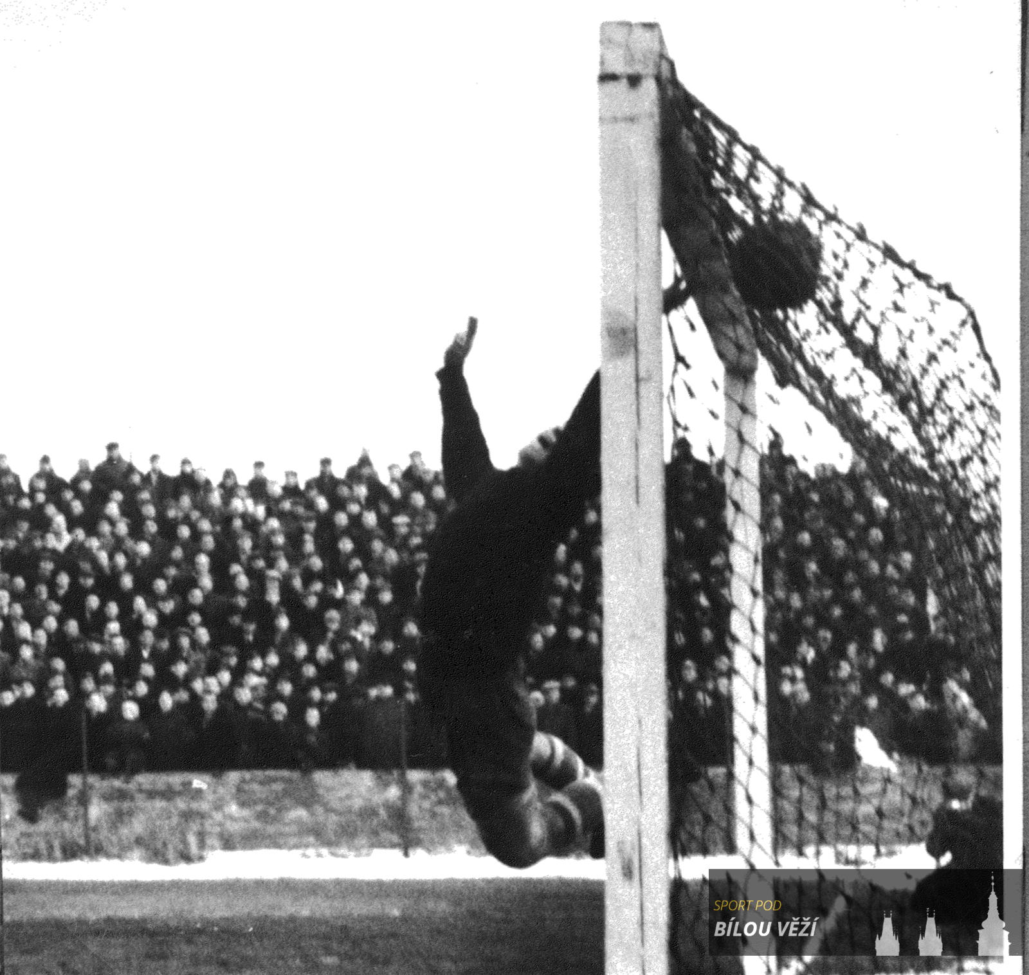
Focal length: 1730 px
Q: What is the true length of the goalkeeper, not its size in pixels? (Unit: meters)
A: 1.50m
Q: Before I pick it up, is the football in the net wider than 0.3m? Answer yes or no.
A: no
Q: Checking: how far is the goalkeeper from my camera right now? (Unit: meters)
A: 4.69m
